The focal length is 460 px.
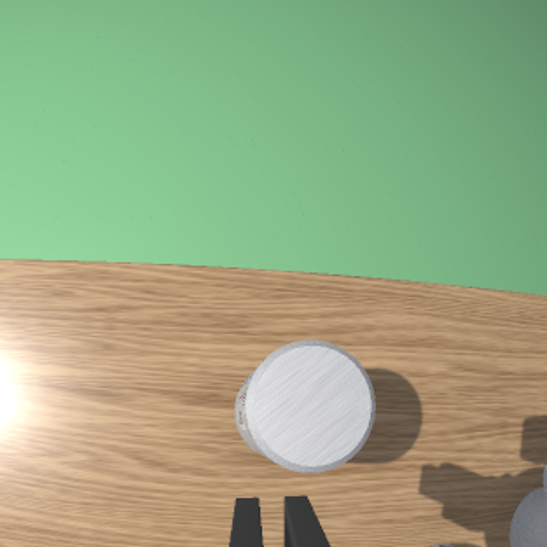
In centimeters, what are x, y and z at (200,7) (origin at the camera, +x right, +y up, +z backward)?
(-24.7, 98.4, -148.3)

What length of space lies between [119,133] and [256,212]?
474 millimetres

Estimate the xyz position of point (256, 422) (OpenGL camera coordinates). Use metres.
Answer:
(-0.009, -0.078, -0.231)

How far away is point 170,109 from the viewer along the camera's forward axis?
51.59 inches

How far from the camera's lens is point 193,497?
12.24 inches

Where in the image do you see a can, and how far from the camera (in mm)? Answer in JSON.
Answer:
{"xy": [306, 406], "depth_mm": 238}

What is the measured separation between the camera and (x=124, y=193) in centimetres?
120.1

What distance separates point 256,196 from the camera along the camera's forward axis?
1.25 meters

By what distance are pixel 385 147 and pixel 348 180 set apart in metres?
0.19

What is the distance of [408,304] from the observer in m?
0.39

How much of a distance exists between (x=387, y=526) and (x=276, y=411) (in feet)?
0.59

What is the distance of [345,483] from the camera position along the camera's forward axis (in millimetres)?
330

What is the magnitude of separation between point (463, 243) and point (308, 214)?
48.3cm

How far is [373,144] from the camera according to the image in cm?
136.7

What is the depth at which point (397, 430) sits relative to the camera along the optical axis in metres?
0.35
